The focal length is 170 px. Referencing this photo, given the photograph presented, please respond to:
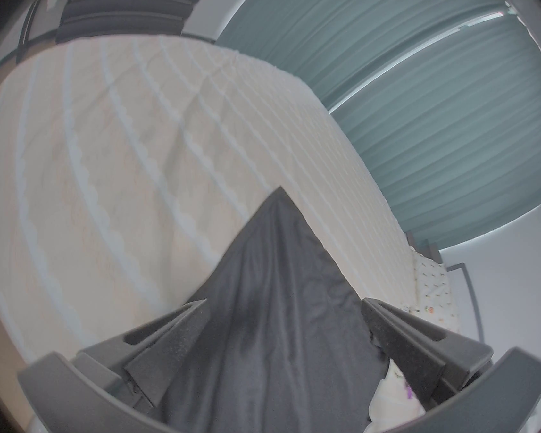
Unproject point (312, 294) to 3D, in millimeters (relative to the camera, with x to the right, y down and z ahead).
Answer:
(65, 126, 246)

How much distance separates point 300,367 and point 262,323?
9.8 cm

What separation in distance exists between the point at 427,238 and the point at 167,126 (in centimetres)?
211.9

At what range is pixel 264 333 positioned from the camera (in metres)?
0.17

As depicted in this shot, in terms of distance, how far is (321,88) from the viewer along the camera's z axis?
3.836ft

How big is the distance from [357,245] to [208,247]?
409mm

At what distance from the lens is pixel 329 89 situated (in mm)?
1147

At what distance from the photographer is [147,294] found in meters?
0.13

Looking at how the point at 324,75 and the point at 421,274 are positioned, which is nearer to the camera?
the point at 421,274

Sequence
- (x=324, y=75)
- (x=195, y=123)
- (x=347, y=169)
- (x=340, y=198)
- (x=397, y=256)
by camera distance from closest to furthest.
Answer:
(x=195, y=123) → (x=340, y=198) → (x=347, y=169) → (x=397, y=256) → (x=324, y=75)

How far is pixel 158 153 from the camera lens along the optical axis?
0.606 ft

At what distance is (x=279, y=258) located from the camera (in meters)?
0.23

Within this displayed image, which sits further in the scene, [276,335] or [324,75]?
[324,75]

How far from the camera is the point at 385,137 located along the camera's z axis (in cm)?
111.8

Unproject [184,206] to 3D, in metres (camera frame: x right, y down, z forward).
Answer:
(-0.101, -0.012, 0.185)

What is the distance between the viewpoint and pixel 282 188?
30.9 cm

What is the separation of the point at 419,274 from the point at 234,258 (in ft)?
4.65

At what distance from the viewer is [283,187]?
317mm

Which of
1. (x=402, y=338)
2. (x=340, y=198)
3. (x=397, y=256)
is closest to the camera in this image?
(x=402, y=338)

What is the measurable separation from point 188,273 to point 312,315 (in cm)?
19.1

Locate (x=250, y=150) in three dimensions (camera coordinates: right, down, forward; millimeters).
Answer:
(-39, -123, 300)

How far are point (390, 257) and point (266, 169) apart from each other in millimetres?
696

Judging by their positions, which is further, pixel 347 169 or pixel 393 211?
pixel 393 211
